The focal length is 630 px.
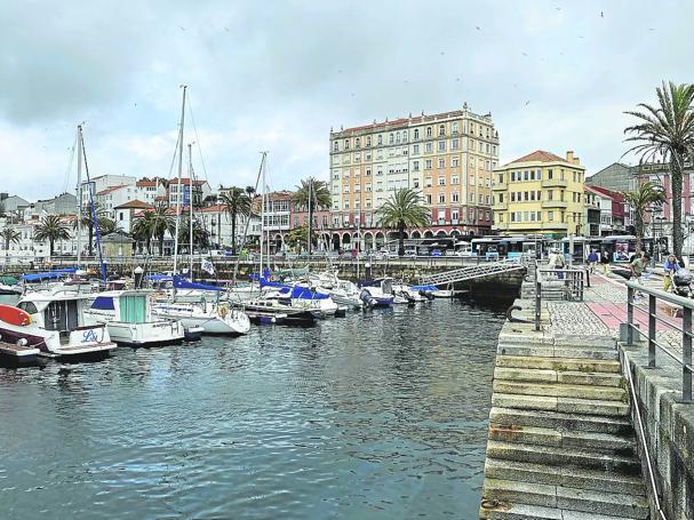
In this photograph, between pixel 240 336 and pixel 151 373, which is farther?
pixel 240 336

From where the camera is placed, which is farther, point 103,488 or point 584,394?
point 103,488

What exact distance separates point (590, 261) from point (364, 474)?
159 feet

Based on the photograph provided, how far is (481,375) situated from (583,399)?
14.9 m

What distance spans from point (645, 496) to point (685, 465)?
2.53m

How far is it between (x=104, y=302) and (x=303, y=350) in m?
10.9

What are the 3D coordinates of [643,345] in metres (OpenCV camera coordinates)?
(4.69, 1.36, 9.98)

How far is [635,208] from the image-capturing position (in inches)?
2942

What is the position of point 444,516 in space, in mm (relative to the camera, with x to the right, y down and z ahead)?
(1774, 4674, 11476)

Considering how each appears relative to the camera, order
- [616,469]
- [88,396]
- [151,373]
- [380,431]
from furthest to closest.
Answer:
1. [151,373]
2. [88,396]
3. [380,431]
4. [616,469]

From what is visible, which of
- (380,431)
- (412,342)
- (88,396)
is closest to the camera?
(380,431)

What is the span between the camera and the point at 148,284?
187ft

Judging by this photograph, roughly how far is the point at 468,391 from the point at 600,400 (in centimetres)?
1227

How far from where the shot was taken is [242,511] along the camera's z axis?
11.9 m

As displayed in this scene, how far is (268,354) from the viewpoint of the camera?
97.8ft

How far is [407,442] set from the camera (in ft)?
51.6

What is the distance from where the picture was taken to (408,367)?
26.3 m

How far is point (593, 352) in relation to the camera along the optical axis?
33.3 feet

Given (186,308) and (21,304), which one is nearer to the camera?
(21,304)

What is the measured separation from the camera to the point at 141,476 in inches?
538

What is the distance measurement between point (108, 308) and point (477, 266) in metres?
39.9

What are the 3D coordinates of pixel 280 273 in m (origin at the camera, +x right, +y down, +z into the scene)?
(-6.65, 1.38, 63.00)

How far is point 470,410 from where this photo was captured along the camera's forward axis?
18.7 meters
